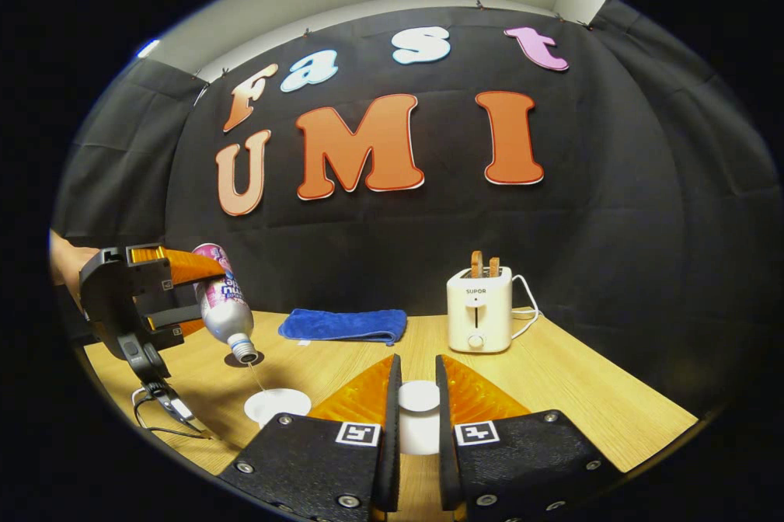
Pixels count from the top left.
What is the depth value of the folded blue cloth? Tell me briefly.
Depth: 60.4 cm.
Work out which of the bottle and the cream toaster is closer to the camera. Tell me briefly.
The bottle is the nearer one.
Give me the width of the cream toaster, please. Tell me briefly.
Looks like 11.8 cm.
